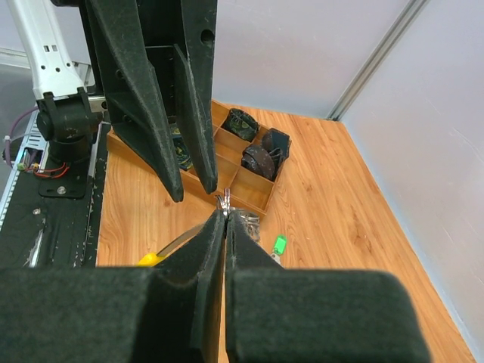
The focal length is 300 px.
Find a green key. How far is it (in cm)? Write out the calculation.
Position in the image: (281, 241)
Opposite edges: (277, 254), (283, 235)
Span in pixels = √((283 − 277)² + (254 − 235)²) = 20 px
Physical span ≈ 4.2 cm
Distance = focal length × physical span / span in pixels = 300 × 4.2 / 20 = 63.0 cm
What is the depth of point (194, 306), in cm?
5.0
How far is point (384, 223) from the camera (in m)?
0.74
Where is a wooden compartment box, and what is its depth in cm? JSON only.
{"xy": [251, 190], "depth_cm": 65.6}
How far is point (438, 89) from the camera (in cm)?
69.8
